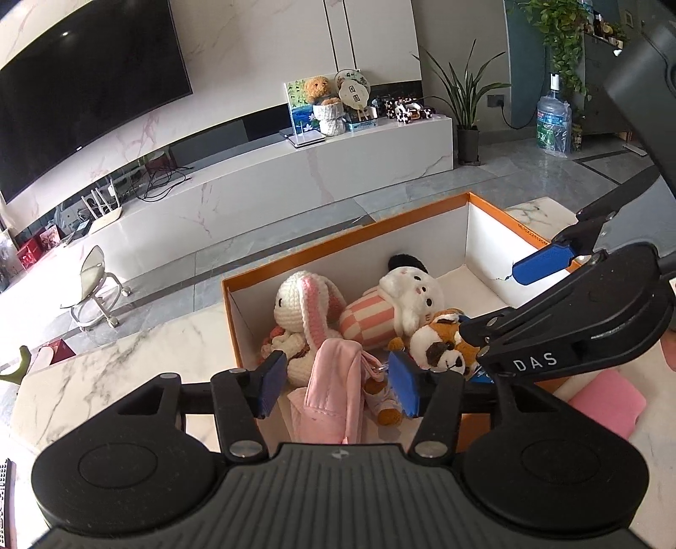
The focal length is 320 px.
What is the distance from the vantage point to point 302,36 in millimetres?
1139

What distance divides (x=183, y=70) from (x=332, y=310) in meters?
1.30

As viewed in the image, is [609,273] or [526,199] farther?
[526,199]

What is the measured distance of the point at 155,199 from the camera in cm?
119.5

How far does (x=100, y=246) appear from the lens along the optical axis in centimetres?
114.1

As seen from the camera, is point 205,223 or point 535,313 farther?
point 205,223

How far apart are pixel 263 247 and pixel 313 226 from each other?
23.3cm

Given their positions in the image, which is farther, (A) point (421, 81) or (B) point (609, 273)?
(A) point (421, 81)

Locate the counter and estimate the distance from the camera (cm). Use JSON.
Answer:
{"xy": [106, 372], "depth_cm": 36.1}

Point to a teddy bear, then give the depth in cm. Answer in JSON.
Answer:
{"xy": [319, 90], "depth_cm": 124.0}

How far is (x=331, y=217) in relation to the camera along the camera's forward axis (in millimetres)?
1365

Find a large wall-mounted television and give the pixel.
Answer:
(85,93)

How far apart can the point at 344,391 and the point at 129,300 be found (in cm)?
135.5

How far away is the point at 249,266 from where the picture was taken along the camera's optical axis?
3.929ft

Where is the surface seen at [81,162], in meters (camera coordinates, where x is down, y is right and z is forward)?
(-0.593, -1.277, 1.080)

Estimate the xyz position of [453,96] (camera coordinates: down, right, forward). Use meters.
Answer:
(-0.998, 0.613, 1.408)

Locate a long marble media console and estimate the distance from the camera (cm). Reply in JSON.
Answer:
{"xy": [296, 169], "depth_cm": 130.5}

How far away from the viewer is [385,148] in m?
1.38

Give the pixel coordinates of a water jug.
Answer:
(554, 123)

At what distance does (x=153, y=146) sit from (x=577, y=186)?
7.256ft

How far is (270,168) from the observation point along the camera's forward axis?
1.26 m

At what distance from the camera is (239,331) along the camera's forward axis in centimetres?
25.7
